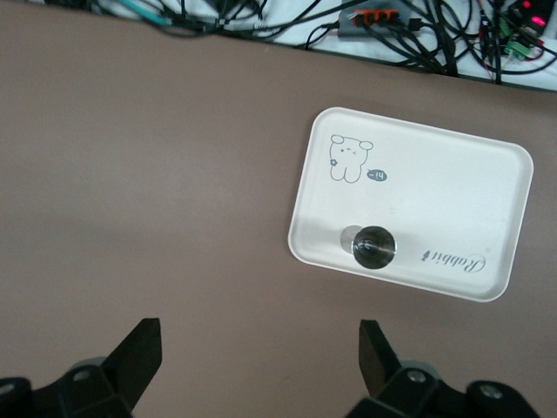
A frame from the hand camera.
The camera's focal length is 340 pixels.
The tray located at [452, 187] relative to the end effector axis, up/down, as seen from the wrist camera?
a) 2.8 inches up
b) 2.8 inches down
a
Would moving the gripper 20 inches in its pointing direction leave it still before the tray located at [452, 187]?
a) No
b) Yes
a
Which way is the tray located at [452, 187] from the fingertips, left or right, and how far?
a) 9.9 inches left
b) 9.9 inches right
b
